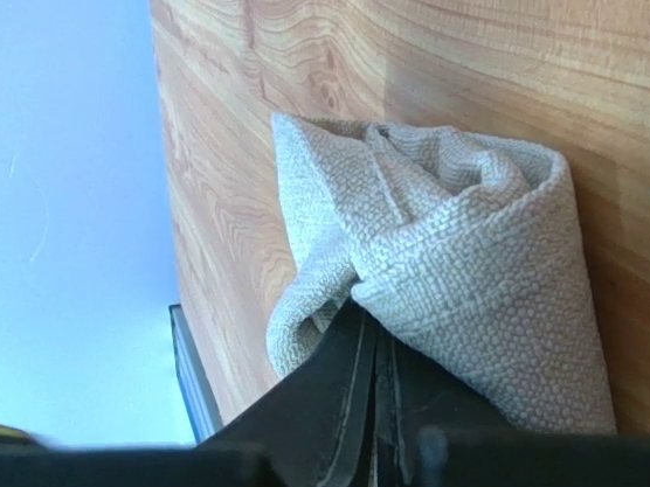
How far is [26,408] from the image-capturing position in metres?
0.758

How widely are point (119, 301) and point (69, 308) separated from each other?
4.5 cm

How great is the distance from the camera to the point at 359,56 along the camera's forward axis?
176mm

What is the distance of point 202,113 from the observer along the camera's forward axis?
0.409 metres

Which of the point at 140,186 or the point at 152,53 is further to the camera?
the point at 140,186

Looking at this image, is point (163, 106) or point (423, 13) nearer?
point (423, 13)

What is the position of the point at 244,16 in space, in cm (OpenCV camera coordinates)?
(-2.9, -8.4, 28.1)

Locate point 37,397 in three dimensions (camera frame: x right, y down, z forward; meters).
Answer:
(-0.278, 0.150, 0.756)

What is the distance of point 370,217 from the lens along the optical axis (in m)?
0.112

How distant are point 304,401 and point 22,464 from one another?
0.201 ft

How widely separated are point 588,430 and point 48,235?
0.647m

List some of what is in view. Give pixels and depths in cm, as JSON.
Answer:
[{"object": "napkin", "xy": [463, 251], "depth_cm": 9.5}]

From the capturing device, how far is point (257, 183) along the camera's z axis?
30.5 cm

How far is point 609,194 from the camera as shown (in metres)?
0.097

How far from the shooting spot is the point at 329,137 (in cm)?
13.4

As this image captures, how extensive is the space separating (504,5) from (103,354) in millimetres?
698

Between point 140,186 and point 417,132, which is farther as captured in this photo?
point 140,186

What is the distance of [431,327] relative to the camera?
9.8 cm
